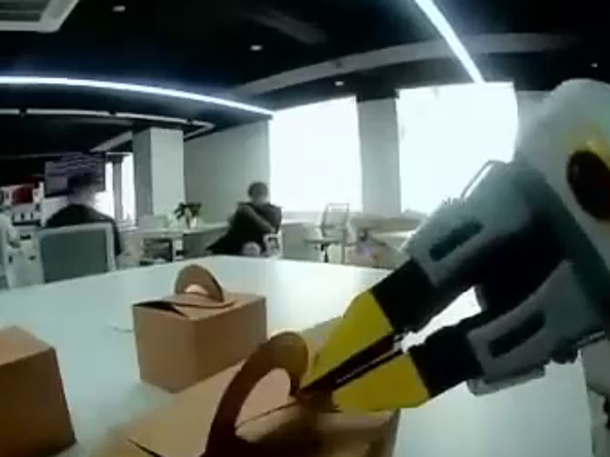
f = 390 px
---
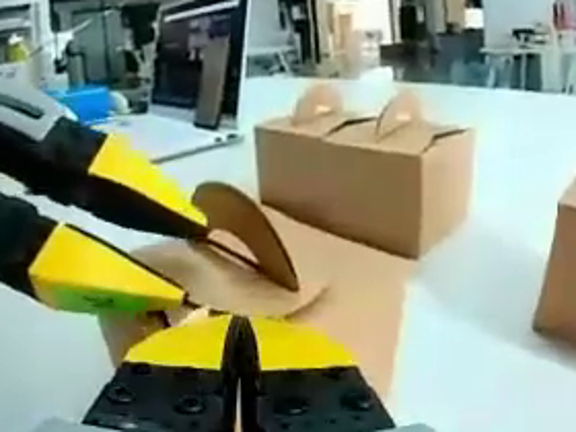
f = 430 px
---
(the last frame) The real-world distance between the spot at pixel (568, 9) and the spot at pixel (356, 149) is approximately 3.85 meters.
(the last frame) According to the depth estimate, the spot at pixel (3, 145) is 0.14 meters from the camera.
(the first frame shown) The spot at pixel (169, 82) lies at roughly 4.25 meters from the camera.
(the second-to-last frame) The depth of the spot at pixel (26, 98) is 3.58 meters.
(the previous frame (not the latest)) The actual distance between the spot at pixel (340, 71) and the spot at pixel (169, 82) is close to 2.02 meters.
